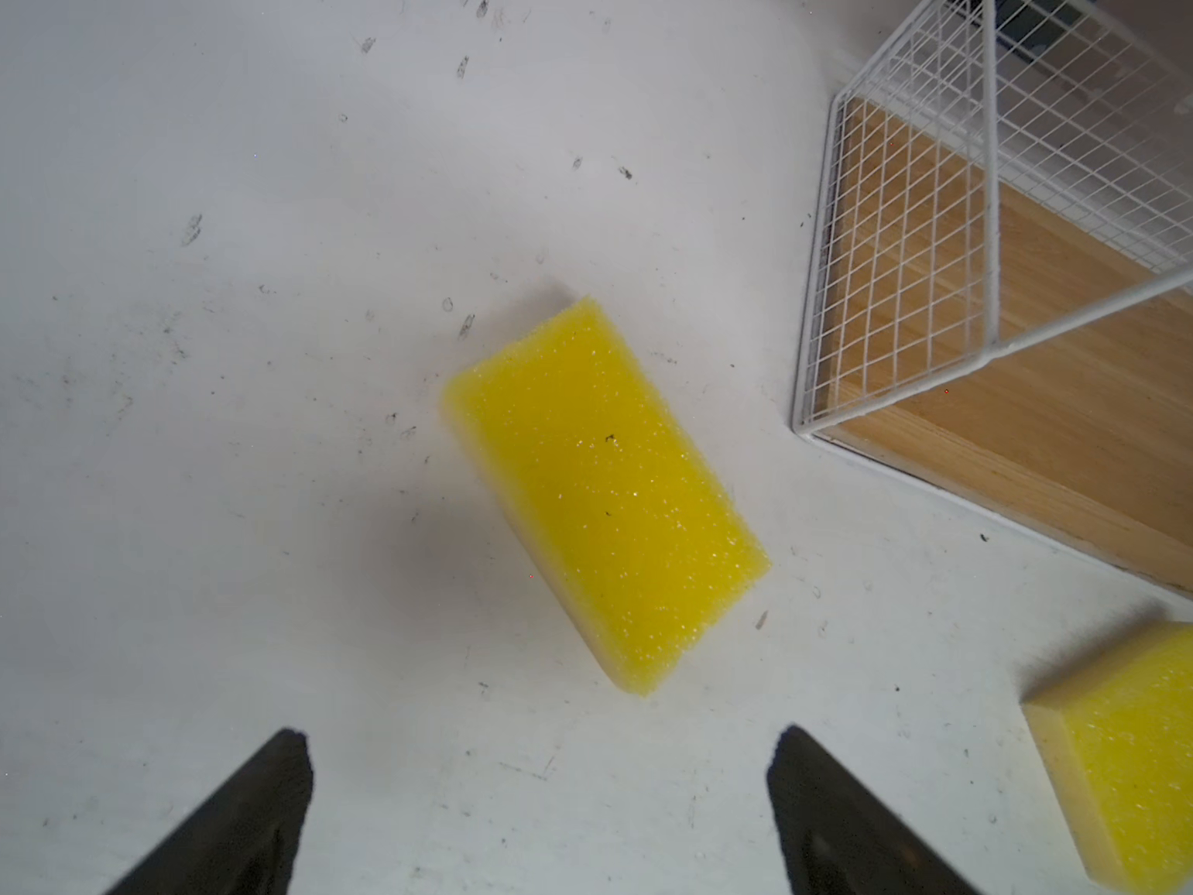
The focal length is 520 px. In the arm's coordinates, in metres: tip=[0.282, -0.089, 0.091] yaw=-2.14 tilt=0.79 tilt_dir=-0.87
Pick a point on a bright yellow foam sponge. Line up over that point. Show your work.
Bright yellow foam sponge: pixel (640, 543)
Where the gripper would land: (456, 691)
Gap right in the image ≈ 0.057 m
Gap up in the image ≈ 0.044 m
Image right, in the arm's axes = (cos(yaw), sin(yaw)) = (cos(-2.14), sin(-2.14)) = (-0.539, -0.842)
Image up, in the arm's axes = (-sin(yaw), cos(yaw)) = (0.842, -0.539)
Move = gap right × image right + gap up × image up = 0.057 × (-0.539, -0.842) + 0.044 × (0.842, -0.539) = (0.006, -0.072) m
Goal = tip + move = (0.282, -0.089) + (0.006, -0.072) = (0.288, -0.161) m
Length of the move = √(0.006² + (-0.072)²) = 0.072 m
Lined up to begin with (within 0.02 m)? 0.072 ≥ 0.02, so no
